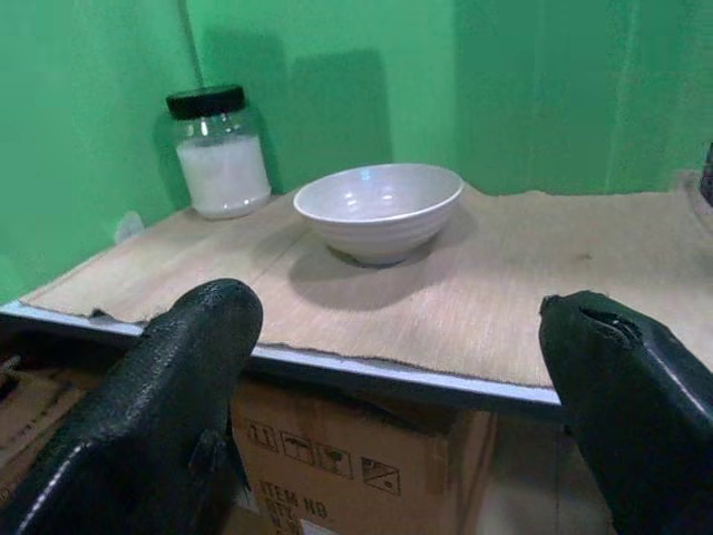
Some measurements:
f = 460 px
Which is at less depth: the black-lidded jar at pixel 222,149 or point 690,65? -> point 690,65
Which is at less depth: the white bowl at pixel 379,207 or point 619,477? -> point 619,477
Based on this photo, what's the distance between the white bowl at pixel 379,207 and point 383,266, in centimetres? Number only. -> 8.4
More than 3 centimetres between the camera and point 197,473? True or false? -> true
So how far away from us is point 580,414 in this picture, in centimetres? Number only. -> 8.4
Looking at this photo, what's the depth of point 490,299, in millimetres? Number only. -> 350
